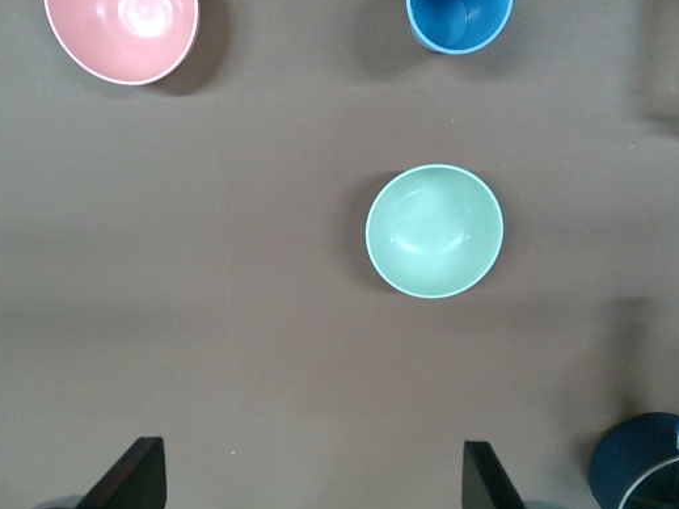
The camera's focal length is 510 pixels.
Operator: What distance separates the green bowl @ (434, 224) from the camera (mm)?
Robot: 547 millimeters
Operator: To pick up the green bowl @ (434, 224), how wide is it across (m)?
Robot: 0.136 meters
